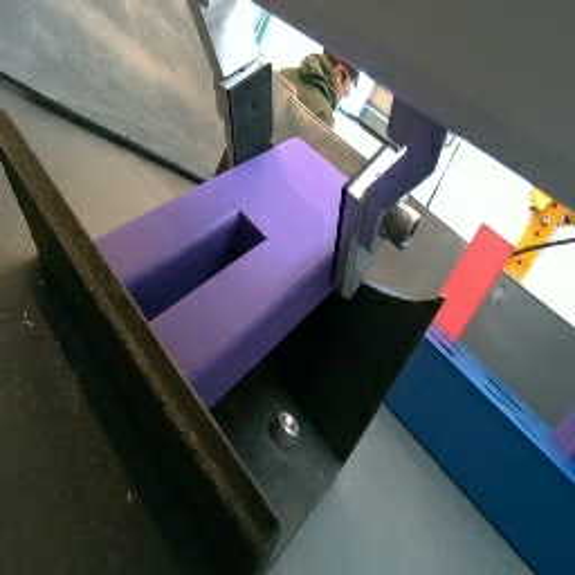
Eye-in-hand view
(1) What's the camera depth reading for the spot at pixel (176, 427)? Use millimetres.
Solution: Roughly 65 mm.
(2) camera to the spot at pixel (461, 531) distance pls
Use millimetres.
Solution: Roughly 196 mm.
(3) Please report the distance between the lens and the spot at pixel (169, 320). Use millimetres.
Solution: Roughly 98 mm.
(4) How far does the spot at pixel (324, 418) lie from the point of view of this shot? Use millimetres.
Solution: Roughly 155 mm.
